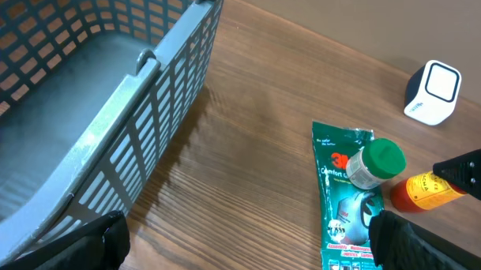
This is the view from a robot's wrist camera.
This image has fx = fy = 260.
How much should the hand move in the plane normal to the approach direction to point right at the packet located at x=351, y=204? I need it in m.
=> Right: 0.172 metres / down: 0.237 metres.
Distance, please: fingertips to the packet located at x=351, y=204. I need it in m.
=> 0.403 metres.
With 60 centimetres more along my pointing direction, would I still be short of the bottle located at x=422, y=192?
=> Nope.
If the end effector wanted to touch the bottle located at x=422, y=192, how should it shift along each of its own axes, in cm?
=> Right: 28.3 centimetres / down: 20.2 centimetres / forward: 26.8 centimetres.
